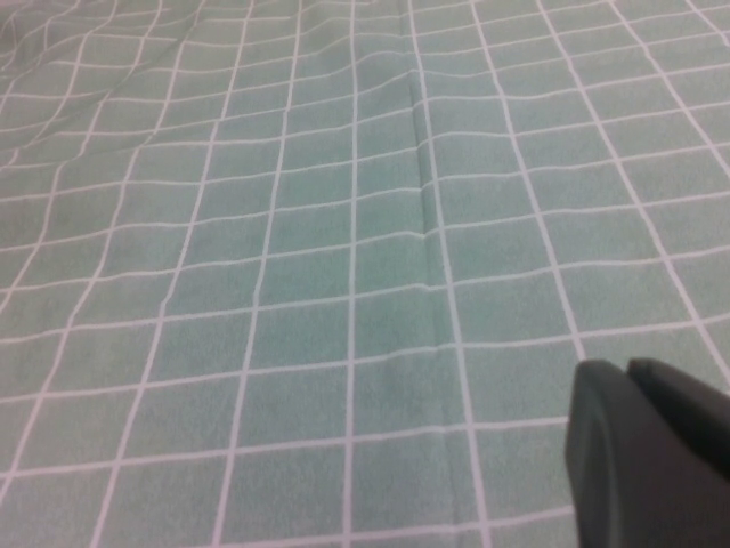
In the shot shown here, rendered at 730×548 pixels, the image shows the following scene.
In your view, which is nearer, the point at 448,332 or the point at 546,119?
the point at 448,332

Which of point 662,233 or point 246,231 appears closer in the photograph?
point 662,233

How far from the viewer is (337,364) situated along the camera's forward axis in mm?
292

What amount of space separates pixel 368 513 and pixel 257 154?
25.1cm

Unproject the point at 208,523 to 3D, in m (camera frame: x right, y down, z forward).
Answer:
(-0.053, 0.087, 0.250)

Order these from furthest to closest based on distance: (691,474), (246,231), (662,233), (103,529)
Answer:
1. (246,231)
2. (662,233)
3. (103,529)
4. (691,474)

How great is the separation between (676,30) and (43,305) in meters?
0.414

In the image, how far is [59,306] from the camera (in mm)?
352

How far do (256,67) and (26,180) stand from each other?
0.581 feet

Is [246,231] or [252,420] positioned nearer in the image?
[252,420]

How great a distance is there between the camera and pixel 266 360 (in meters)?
0.301

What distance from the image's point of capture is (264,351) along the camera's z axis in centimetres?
30.6

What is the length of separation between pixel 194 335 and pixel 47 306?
8.9 cm

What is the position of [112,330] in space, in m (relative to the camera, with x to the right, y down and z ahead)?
(-0.117, 0.023, 0.332)

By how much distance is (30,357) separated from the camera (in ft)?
1.076

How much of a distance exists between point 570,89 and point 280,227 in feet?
0.641

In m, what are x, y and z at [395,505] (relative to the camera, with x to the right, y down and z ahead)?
(0.014, 0.078, 0.242)

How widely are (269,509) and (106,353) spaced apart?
122mm

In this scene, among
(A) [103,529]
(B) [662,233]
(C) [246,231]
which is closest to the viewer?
(A) [103,529]

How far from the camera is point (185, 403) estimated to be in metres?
0.292

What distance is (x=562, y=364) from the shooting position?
272 mm

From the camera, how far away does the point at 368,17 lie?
529 mm

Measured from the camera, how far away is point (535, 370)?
0.894 ft
